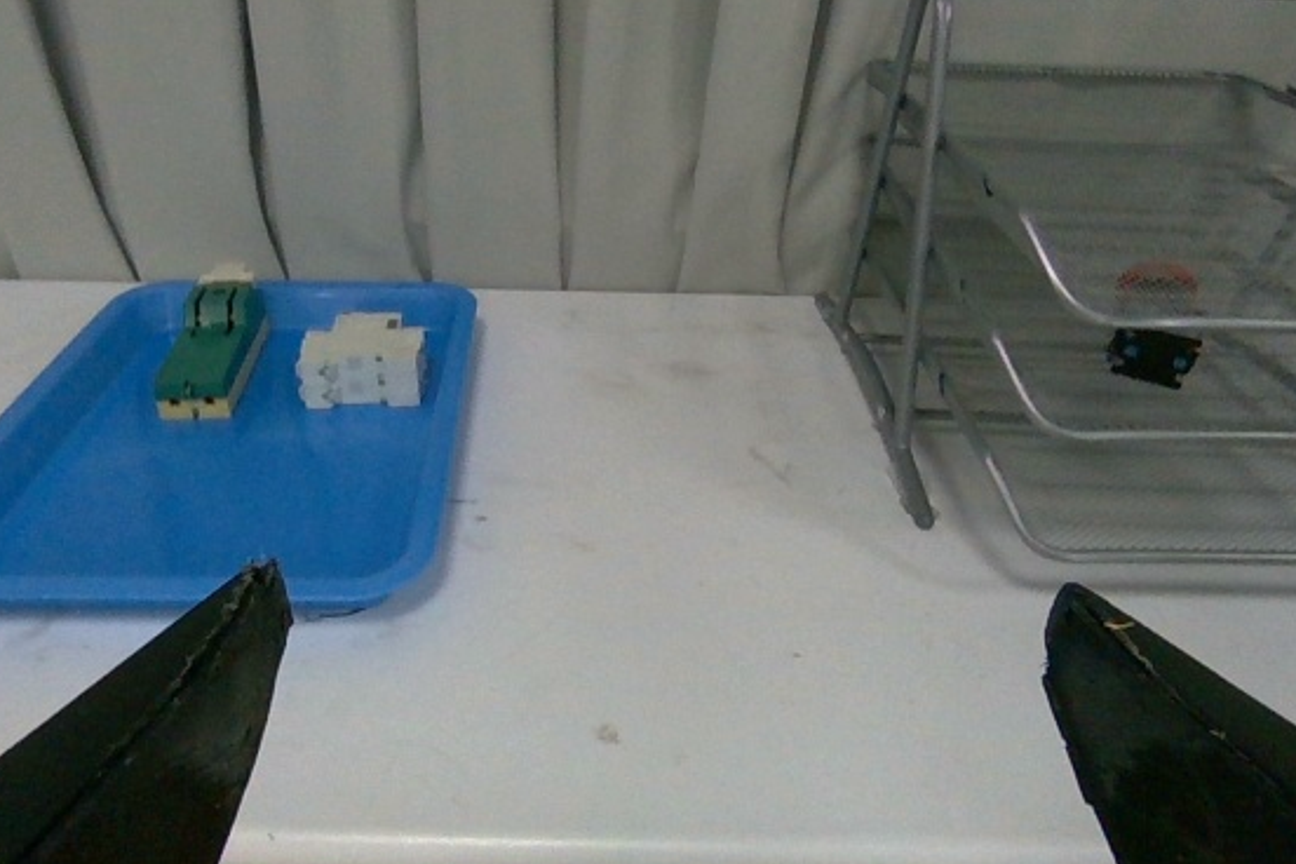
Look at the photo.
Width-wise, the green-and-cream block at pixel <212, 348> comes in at 5 centimeters.
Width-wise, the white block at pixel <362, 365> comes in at 8 centimeters.
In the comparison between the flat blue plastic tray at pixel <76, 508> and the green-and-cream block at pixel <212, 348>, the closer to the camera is the flat blue plastic tray.
